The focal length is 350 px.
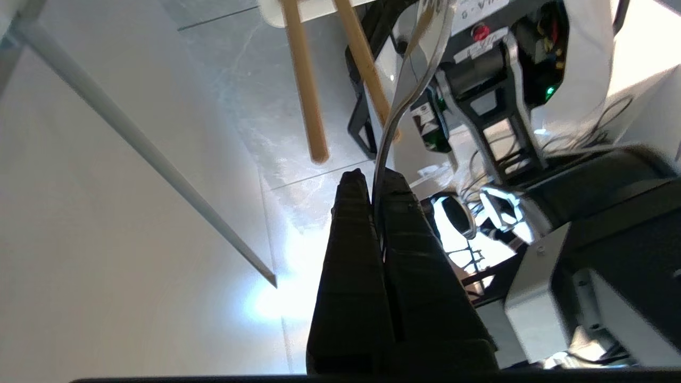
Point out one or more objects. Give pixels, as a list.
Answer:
- chopsticks (303, 79)
- silver fork (404, 91)

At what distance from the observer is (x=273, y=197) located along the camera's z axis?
1138mm

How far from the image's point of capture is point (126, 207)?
0.325 meters

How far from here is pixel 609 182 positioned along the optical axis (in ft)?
1.415

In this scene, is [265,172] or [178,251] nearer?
[178,251]

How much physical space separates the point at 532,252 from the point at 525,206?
0.346 feet

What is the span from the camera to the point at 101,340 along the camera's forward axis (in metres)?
0.247

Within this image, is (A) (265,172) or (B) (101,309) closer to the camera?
(B) (101,309)

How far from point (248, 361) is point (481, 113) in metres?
0.660

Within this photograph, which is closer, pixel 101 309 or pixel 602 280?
pixel 101 309

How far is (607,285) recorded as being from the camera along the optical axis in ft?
1.122

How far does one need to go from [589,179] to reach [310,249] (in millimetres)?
1261

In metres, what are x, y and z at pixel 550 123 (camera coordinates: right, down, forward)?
(0.504, -0.174, 0.822)

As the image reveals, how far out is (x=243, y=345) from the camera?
0.487 metres

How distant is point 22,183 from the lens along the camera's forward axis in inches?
8.90

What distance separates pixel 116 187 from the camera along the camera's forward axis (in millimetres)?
317

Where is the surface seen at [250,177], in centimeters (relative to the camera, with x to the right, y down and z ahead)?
(-22.5, -4.7, 87.8)

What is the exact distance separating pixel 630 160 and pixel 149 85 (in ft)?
2.041
